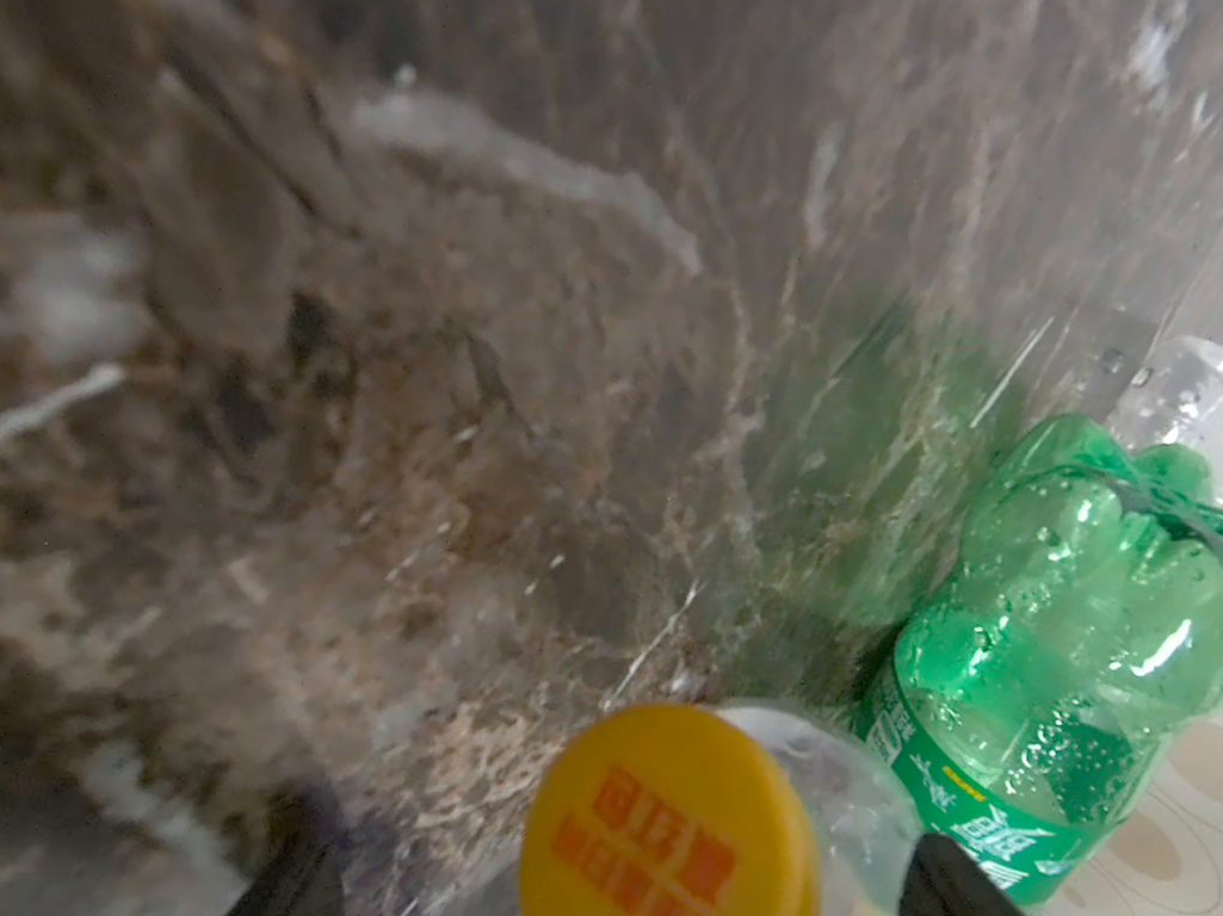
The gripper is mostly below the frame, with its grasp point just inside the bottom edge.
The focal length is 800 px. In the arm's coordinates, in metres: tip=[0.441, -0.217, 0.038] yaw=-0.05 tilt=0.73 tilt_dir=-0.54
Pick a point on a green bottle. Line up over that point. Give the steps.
Green bottle: at (1111, 608)
Going straight down, the gripper lands at: (492, 720)
Gap right in the image ≈ 0.113 m
Gap up in the image ≈ -0.032 m, ignoring height (the point only appears above the landing spot because of the viewpoint)
Image right, in the arm's axes = (cos(yaw), sin(yaw)) = (cos(-0.05), sin(-0.05)) = (0.999, -0.050)
Image up, in the arm's axes = (-sin(yaw), cos(yaw)) = (0.050, 0.999)
Move = gap right × image right + gap up × image up = 0.113 × (0.999, -0.050) + (-0.032) × (0.050, 0.999) = (0.111, -0.038) m
New position = tip + move = (0.441, -0.217) + (0.111, -0.038) = (0.552, -0.255) m
Distance to move = √(0.111² + (-0.038)²) = 0.117 m
Lined up before moving (within 0.02 m)? 0.117 ≥ 0.02, so no
